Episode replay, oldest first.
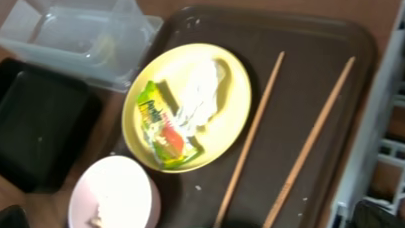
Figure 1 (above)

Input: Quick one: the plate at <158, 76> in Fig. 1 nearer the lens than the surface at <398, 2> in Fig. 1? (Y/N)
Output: N.
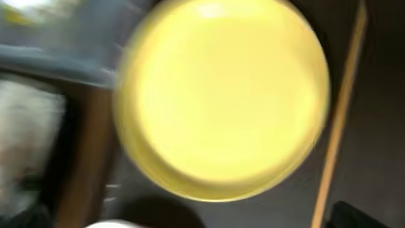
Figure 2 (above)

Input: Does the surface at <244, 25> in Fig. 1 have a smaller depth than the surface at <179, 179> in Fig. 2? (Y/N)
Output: N.
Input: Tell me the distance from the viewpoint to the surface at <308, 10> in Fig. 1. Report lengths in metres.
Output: 0.436 m.
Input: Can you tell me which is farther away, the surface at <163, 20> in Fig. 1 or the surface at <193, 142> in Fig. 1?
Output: The surface at <163, 20> in Fig. 1.
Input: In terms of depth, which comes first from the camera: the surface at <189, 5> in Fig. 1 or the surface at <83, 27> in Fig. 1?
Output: The surface at <189, 5> in Fig. 1.
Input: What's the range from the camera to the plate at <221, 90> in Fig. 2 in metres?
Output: 0.291 m.
